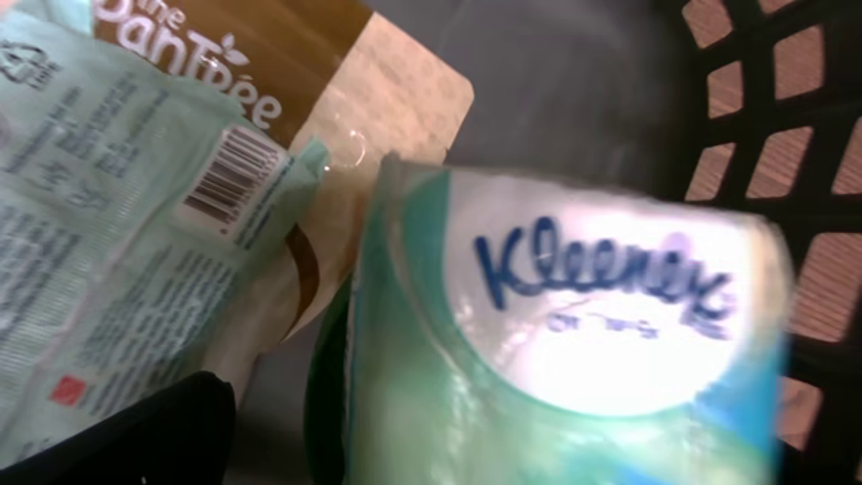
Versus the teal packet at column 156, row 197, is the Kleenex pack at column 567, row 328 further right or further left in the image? Right.
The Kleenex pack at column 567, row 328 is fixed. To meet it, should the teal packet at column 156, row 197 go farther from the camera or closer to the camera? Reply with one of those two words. Closer.
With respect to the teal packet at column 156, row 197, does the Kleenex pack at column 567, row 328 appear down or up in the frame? Down.
